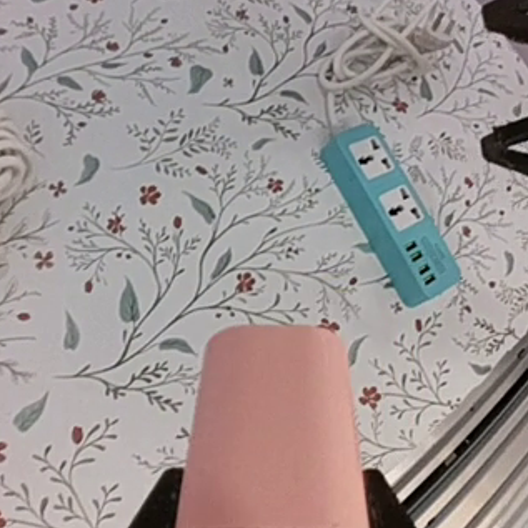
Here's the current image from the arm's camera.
If a spotlight crossed the photo starting at the left edge, would it light the light blue plug before or after lighting the centre? -> after
A hand reaching in from which edge of the photo is less likely to knock the light blue plug, left or right? -> left
